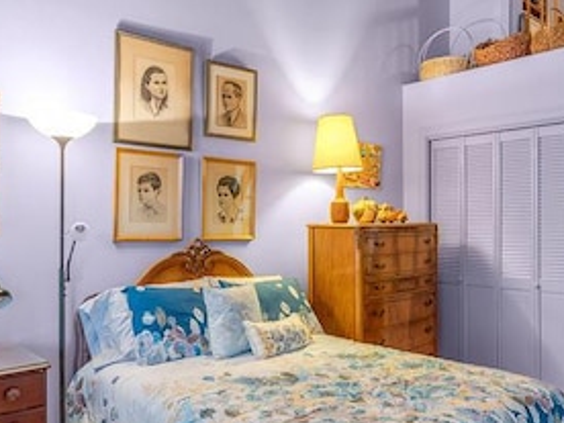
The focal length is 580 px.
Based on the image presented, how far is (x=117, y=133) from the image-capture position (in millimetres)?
3295

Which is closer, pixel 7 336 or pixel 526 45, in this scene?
pixel 7 336

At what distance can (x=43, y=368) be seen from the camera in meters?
2.44

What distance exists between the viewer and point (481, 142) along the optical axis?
4447 millimetres

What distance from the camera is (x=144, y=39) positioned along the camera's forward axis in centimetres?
341

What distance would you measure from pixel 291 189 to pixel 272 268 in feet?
1.92

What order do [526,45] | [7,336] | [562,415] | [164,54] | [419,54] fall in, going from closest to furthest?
[562,415] → [7,336] → [164,54] → [526,45] → [419,54]

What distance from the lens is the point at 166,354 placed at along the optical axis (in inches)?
111

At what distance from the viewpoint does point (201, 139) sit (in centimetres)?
365

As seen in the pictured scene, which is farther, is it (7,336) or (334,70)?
(334,70)

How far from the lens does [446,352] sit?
4.60 metres

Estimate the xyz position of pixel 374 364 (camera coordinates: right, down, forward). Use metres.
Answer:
(0.45, 0.74, 2.73)

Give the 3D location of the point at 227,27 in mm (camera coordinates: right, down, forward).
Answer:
(-340, -1183, 3807)

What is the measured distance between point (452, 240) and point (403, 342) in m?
1.09

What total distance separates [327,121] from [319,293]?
1.19m

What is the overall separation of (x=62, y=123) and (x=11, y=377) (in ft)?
3.83

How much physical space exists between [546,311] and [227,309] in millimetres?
2406

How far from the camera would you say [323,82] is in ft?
14.3

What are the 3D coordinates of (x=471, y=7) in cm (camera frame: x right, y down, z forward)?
(166, -178, 502)

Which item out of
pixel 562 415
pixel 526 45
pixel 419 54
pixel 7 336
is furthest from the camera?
pixel 419 54

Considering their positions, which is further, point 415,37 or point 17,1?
point 415,37

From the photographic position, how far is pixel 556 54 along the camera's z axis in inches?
158

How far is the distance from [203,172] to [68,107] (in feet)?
2.82
